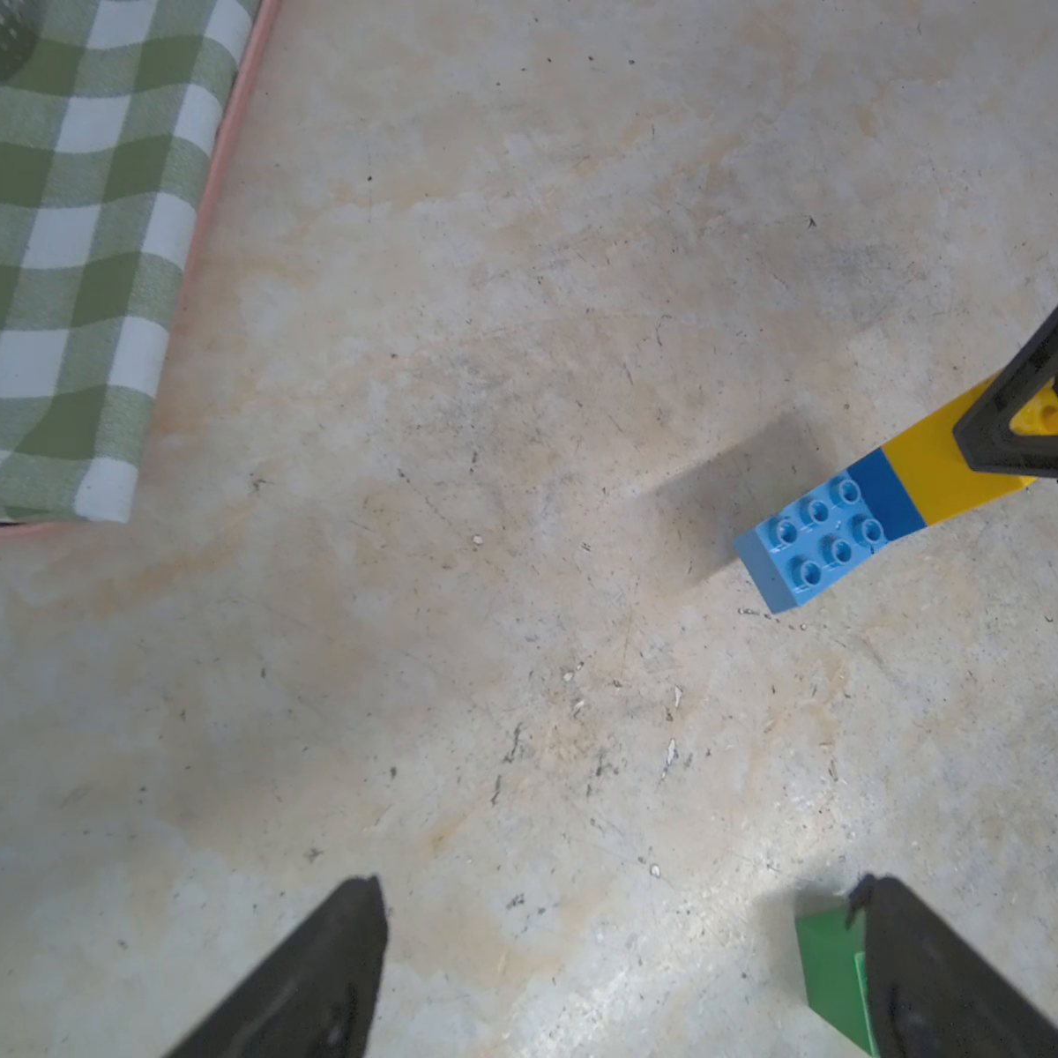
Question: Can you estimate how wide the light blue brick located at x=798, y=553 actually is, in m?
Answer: 0.030 m

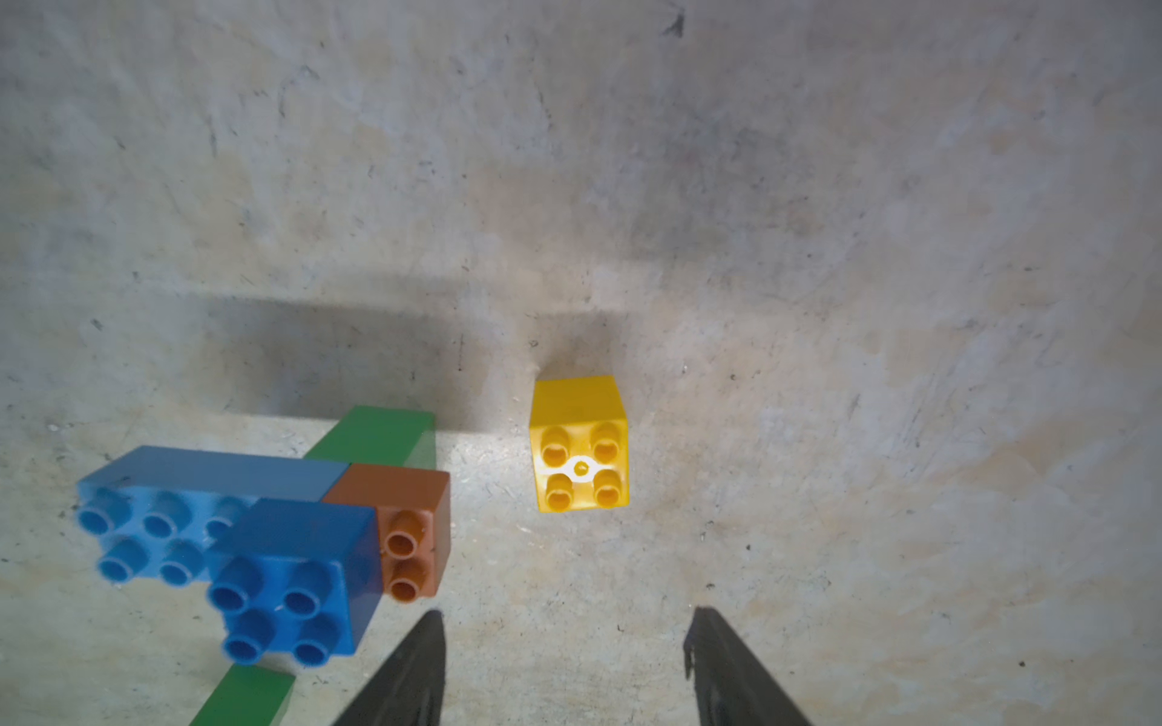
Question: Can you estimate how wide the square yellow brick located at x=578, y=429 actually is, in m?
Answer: 0.031 m

